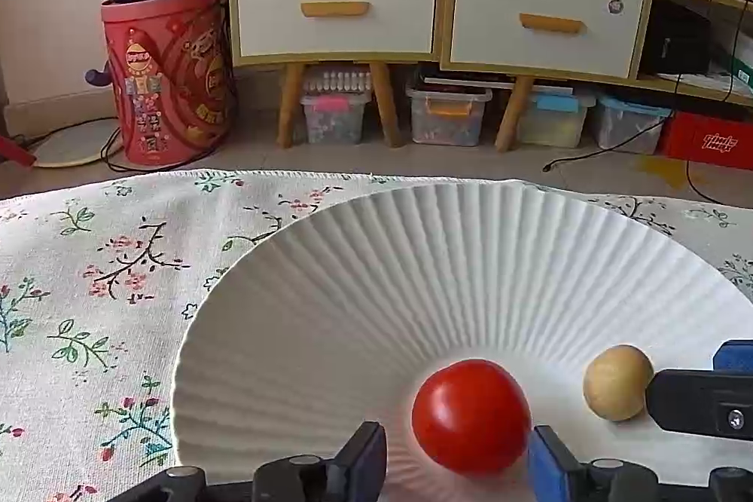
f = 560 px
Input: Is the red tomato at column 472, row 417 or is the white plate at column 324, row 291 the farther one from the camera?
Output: The white plate is further away.
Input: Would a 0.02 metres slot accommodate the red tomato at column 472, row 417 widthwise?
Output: No
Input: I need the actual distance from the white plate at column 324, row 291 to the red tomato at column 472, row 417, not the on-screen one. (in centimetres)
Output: Close to 8.0 centimetres.
